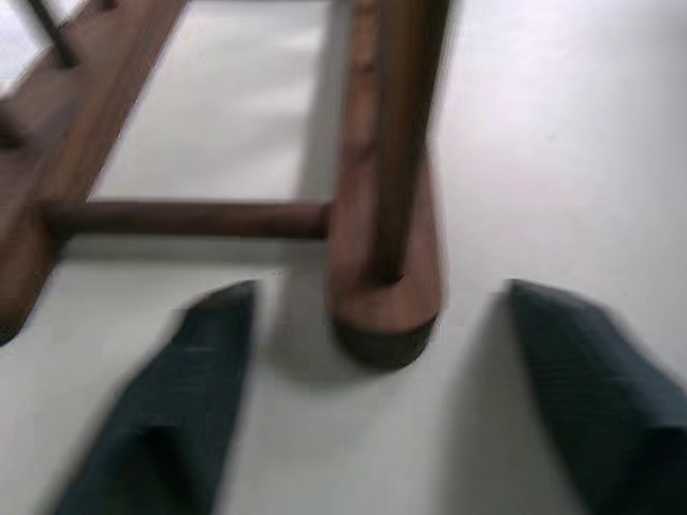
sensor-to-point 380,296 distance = 3 inches
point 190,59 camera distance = 7 inches
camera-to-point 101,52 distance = 6 inches
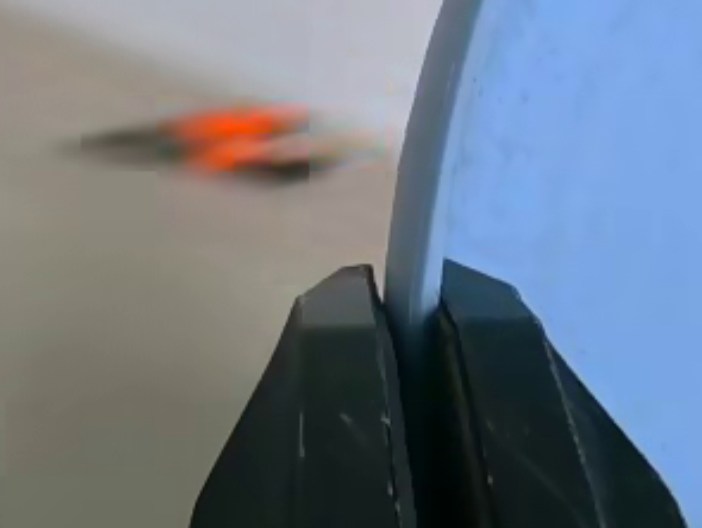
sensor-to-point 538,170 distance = 5 inches
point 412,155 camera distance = 3 inches
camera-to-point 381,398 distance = 3 inches
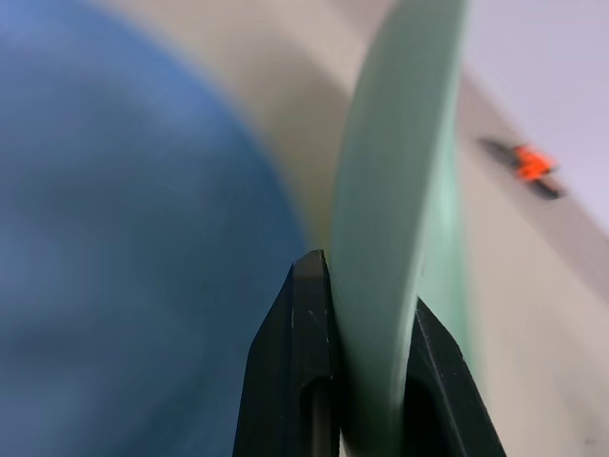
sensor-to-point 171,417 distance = 4 inches
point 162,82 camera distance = 5 inches
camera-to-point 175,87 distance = 6 inches
